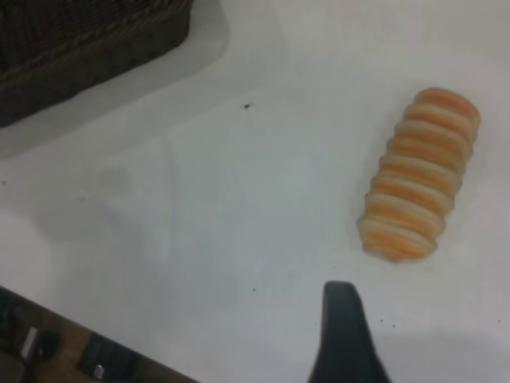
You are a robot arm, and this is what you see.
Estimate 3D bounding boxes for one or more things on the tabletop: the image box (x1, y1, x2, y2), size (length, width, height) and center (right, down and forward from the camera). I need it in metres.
1. brown bread roll: [358, 88, 481, 262], [0.143, 0.061, 0.044], [0.133, -0.011, 0.399] m

